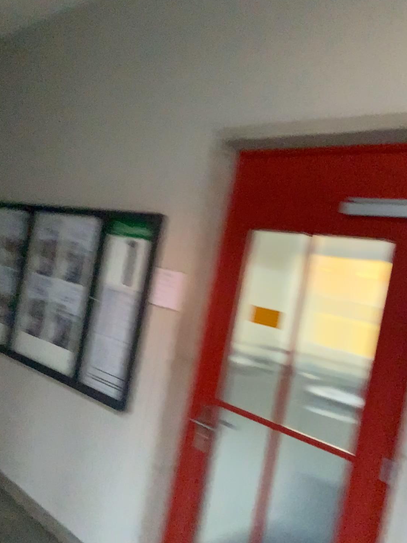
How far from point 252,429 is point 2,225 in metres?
2.93

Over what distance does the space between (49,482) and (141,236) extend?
170 cm

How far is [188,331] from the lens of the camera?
9.91 feet

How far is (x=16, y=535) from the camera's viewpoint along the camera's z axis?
3420mm

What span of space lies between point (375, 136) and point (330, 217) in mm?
381

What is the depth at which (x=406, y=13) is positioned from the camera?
7.89 feet

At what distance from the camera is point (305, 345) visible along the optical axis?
2595mm

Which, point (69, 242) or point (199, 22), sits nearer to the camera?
point (199, 22)

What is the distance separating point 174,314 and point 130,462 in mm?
860

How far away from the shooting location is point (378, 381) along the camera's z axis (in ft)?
7.55

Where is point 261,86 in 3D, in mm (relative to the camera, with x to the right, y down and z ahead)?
(285, -915, 2937)

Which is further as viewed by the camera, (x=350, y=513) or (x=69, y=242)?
(x=69, y=242)

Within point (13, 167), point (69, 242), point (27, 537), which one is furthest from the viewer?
point (13, 167)

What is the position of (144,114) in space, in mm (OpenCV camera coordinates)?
(-363, -961, 3612)

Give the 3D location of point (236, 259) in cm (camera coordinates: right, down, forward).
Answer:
(16, -6, 297)

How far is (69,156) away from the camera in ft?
13.8

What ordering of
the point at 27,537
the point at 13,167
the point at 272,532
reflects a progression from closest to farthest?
the point at 272,532, the point at 27,537, the point at 13,167

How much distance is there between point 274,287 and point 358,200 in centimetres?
79

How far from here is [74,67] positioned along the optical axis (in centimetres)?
433

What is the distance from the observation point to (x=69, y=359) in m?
3.77

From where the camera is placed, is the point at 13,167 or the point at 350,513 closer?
the point at 350,513

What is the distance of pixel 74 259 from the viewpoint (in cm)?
392

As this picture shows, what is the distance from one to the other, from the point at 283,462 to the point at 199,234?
1208 millimetres
